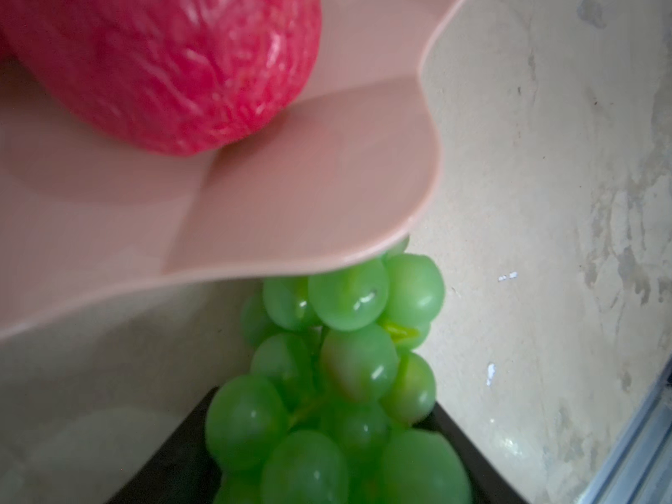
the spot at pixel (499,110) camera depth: 165 millimetres.
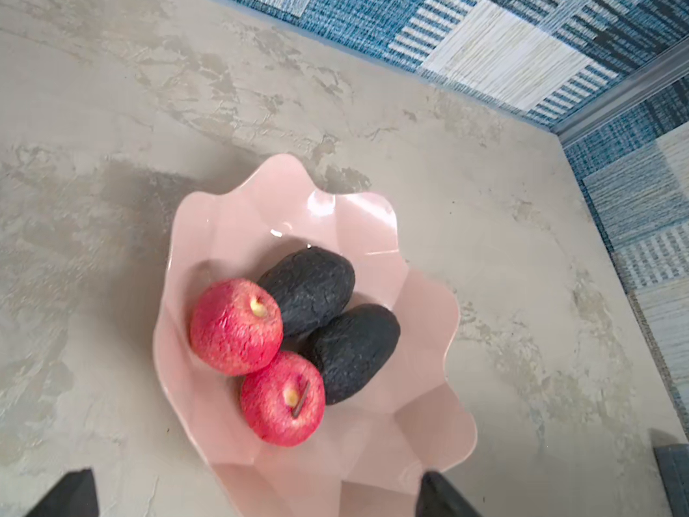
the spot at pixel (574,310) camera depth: 646 millimetres.
